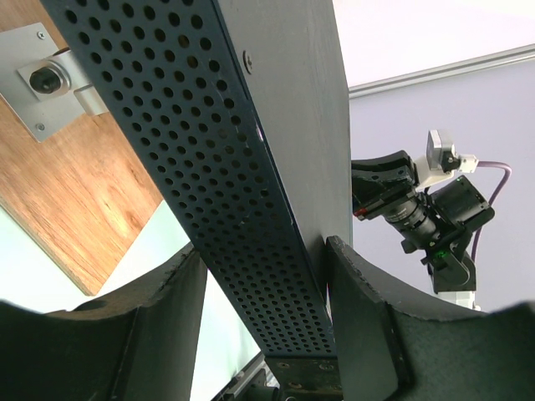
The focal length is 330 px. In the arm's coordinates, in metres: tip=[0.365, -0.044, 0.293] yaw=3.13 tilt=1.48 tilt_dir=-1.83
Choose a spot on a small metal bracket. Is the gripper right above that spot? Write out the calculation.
Small metal bracket: at (28, 50)
Going straight down, the gripper lands at: (266, 241)
Offset right in the picture ≈ 0.000 m
Offset up in the picture ≈ 0.239 m
Picture right, in the arm's axes = (cos(yaw), sin(yaw)) = (cos(3.13), sin(3.13)) = (-1.000, 0.012)
Picture up, in the arm's axes = (-sin(yaw), cos(yaw)) = (-0.012, -1.000)
Move = offset right · picture right + offset up · picture up = 0.000 · (-1.000, 0.012) + 0.239 · (-0.012, -1.000) = (-0.003, -0.239) m
Goal = tip + move = (0.365, -0.044) + (-0.003, -0.239) = (0.362, -0.283) m
Length of the move = √((-0.003)² + (-0.239)²) = 0.239 m
Lined up (within 0.02 m)? 0.239 ≥ 0.02, so no
